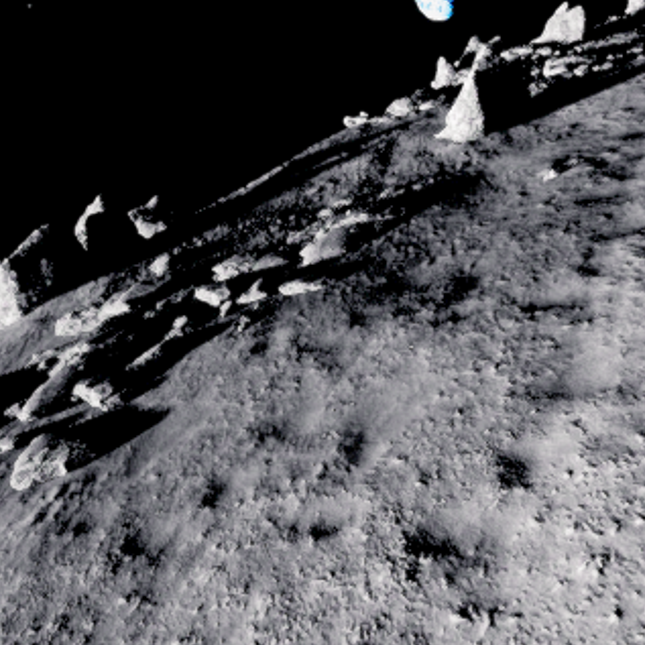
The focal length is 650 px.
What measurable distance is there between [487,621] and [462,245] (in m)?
8.97

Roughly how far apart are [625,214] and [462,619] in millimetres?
7696

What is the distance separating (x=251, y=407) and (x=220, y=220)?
1363 centimetres

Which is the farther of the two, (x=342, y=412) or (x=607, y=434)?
(x=342, y=412)

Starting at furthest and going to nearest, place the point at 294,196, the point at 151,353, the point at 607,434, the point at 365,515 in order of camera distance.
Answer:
1. the point at 294,196
2. the point at 151,353
3. the point at 365,515
4. the point at 607,434

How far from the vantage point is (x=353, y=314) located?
1175 centimetres

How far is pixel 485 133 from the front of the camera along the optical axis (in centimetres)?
2002

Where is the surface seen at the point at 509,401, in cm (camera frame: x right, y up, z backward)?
(204, -85, -683)

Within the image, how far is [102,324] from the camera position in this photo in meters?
17.0

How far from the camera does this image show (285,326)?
41.0ft

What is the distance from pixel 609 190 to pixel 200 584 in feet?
31.1

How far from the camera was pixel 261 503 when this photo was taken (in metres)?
7.73

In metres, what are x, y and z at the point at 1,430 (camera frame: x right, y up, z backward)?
(-6.37, -2.15, -14.49)

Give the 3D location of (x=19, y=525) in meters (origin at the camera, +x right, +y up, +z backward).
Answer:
(-4.24, -2.90, -10.24)

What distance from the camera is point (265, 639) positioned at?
567cm

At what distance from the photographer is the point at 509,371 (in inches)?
292

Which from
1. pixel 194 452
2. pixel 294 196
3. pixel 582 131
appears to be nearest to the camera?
pixel 194 452

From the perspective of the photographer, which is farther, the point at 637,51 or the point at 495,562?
the point at 637,51

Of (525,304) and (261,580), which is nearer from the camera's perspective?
(261,580)

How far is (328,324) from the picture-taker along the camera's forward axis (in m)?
11.8

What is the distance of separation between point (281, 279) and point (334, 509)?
8.48 meters

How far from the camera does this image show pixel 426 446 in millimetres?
6909

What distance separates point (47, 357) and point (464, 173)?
448 inches
